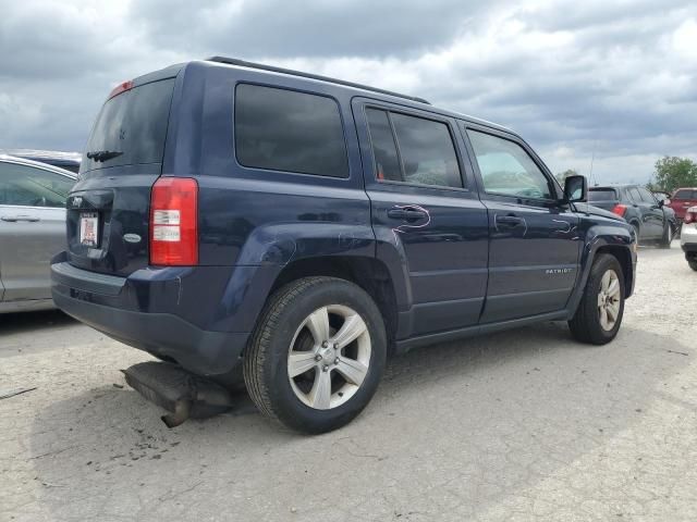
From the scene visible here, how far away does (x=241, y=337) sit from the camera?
273 centimetres

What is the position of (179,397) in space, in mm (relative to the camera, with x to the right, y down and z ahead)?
(-868, 701, 2982)

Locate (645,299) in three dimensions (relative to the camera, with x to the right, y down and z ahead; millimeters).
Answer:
(3753, 489, 7355)

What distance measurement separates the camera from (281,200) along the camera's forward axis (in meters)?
2.83

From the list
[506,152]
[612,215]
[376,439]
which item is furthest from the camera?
[612,215]

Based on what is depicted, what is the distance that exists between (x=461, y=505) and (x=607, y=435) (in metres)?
1.14

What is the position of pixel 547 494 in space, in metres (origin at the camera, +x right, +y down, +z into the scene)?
(0.85, 1.00, 2.49)

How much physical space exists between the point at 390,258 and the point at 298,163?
0.74 metres

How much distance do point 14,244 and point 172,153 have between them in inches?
123

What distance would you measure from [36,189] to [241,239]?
359 cm

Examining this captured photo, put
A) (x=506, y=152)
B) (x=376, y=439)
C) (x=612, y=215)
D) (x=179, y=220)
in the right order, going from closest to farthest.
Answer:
(x=179, y=220), (x=376, y=439), (x=506, y=152), (x=612, y=215)

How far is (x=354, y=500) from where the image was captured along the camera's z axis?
7.99 feet

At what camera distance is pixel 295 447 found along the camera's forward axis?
2.94 meters

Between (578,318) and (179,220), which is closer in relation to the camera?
(179,220)

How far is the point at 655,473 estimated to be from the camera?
8.80 ft

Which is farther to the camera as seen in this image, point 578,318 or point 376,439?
point 578,318

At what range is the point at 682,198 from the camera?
847 inches

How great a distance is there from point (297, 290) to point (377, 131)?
1151mm

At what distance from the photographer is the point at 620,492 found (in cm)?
251

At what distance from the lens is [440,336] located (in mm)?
3686

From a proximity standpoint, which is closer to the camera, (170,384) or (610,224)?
(170,384)

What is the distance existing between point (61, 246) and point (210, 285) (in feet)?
10.7

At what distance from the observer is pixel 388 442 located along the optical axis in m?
2.99
